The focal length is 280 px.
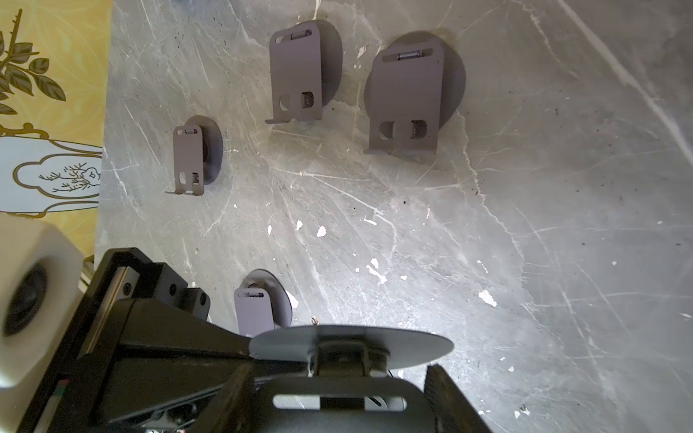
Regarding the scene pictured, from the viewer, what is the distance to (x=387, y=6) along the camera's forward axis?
255 mm

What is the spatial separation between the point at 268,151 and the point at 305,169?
2.14 inches

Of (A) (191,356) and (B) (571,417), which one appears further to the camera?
(B) (571,417)

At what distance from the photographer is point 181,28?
362 millimetres

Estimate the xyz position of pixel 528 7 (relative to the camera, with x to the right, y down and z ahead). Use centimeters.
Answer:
(13.3, -14.4, 21.5)

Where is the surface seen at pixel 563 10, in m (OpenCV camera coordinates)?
(0.153, -0.136, 0.207)

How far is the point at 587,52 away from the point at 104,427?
33.4cm

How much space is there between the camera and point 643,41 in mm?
192

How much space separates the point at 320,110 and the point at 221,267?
0.237 meters

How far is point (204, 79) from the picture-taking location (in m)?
0.353

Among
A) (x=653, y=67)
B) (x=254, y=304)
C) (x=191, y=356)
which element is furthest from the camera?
(x=254, y=304)

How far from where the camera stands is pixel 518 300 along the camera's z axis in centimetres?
23.3

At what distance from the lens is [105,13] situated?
1.519ft

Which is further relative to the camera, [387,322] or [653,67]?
[387,322]

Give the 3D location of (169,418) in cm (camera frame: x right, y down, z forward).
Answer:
(-8.2, 8.7, 12.5)

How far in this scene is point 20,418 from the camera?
9.9 centimetres

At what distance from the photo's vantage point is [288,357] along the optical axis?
0.121 meters

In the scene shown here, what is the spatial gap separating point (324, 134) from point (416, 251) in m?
0.143

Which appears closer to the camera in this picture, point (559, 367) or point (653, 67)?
point (653, 67)

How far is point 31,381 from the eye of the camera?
10.2 centimetres

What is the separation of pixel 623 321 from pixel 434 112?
0.644 ft

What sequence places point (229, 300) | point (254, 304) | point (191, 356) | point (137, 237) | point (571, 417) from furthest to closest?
point (137, 237)
point (229, 300)
point (254, 304)
point (571, 417)
point (191, 356)

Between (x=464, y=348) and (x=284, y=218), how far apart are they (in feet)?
0.709
